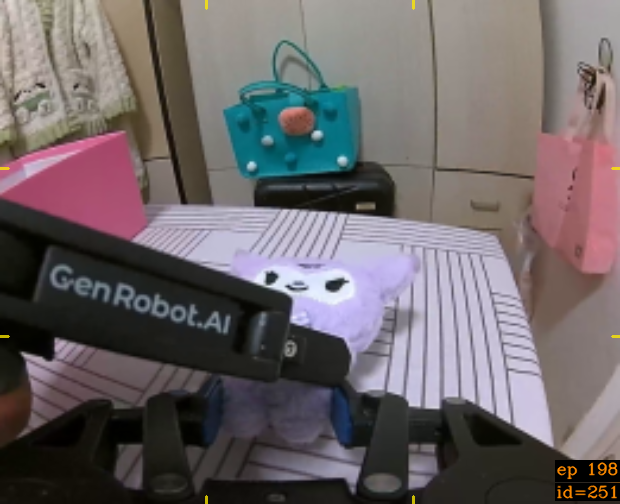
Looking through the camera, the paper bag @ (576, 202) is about 58.9 cm away.
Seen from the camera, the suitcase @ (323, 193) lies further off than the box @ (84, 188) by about 57.7 cm.
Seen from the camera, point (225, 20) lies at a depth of 84.1 cm.
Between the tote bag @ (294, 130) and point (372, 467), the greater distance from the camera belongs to the tote bag @ (294, 130).
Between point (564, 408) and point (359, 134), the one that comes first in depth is point (564, 408).
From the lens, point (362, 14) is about 80.5 cm away.
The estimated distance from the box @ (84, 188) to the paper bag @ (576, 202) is 80.6 cm.
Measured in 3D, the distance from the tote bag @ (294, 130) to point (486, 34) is 61.6 cm.
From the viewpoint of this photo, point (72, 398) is 16.1 cm away.
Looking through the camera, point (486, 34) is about 77.2 cm away.
